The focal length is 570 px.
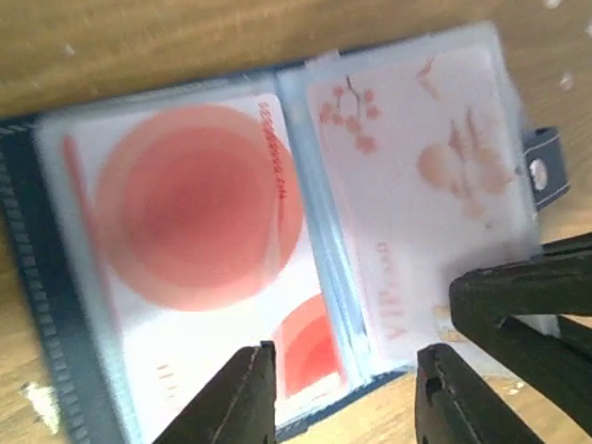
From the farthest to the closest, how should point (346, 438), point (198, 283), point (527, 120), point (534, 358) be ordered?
point (527, 120) > point (346, 438) > point (198, 283) > point (534, 358)

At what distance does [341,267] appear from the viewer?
170 millimetres

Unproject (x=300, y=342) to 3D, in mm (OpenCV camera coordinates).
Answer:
(2, 34, 167)

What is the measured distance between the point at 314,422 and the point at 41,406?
75mm

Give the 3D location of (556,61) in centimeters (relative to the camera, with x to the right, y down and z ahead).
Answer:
(9.9, -6.1, 20.5)

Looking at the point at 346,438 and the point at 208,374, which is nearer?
the point at 208,374

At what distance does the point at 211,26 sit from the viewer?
161 mm

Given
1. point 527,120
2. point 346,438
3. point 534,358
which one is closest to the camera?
point 534,358

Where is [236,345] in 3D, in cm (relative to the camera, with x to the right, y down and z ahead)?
(-1.6, 3.4, 16.2)

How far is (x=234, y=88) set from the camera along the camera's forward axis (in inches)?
6.40

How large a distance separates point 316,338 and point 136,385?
5.0 centimetres

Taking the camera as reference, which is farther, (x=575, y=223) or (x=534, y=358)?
(x=575, y=223)

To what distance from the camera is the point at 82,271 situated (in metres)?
0.150

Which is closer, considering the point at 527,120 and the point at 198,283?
the point at 198,283

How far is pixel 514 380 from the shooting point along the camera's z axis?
0.663 feet

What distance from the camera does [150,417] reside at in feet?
0.513

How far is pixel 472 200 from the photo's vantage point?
15.0 cm

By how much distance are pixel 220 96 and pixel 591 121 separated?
0.146m

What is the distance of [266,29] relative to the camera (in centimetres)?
16.6

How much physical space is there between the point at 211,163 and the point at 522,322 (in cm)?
9.3

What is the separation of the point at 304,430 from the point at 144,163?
0.297ft

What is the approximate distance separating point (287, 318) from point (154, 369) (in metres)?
0.037

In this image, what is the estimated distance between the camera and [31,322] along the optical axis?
0.148 meters
